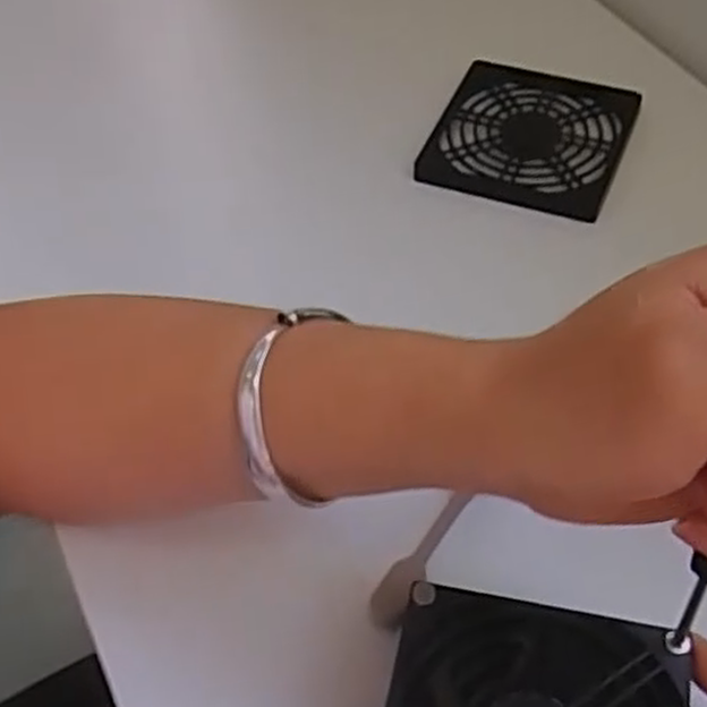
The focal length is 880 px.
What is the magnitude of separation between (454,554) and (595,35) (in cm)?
63.6

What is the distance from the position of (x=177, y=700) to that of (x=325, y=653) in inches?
2.16

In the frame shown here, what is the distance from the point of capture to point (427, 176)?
1.515 ft

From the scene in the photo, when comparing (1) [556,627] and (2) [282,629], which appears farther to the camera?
(2) [282,629]

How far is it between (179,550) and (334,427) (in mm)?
127

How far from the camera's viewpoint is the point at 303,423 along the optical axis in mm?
247

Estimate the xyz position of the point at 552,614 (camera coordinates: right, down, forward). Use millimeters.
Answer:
(66, 87, 283)

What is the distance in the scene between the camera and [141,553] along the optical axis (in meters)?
0.337

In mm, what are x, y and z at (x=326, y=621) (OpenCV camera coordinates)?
(-10, 99, 316)

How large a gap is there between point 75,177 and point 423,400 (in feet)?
2.452

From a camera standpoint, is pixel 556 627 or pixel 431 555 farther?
pixel 431 555

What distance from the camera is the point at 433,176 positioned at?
0.458 m

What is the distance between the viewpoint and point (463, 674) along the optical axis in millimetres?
274

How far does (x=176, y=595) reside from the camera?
0.327m

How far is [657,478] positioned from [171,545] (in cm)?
21.1

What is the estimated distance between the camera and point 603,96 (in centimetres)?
49.0

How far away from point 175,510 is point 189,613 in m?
0.049

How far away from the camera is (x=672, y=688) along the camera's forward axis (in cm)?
26.6

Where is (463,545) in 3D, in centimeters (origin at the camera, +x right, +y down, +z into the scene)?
(4.1, 7.2, 32.2)

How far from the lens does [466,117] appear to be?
480 millimetres
